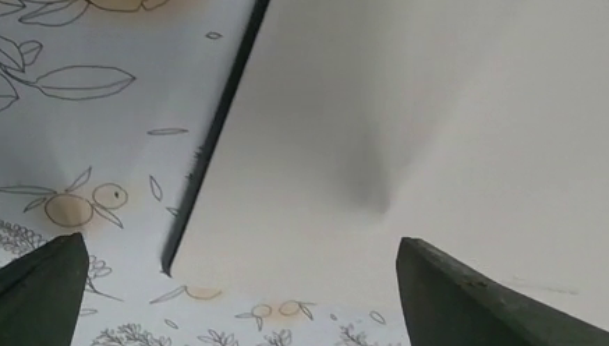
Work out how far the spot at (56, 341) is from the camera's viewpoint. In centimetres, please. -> 12 centimetres.
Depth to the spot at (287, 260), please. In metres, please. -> 0.17 metres.
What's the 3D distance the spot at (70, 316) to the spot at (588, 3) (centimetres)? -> 14 centimetres.
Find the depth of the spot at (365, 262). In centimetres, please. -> 18 centimetres.
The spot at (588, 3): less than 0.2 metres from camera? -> Yes.
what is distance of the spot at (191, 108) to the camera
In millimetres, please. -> 136 millimetres.
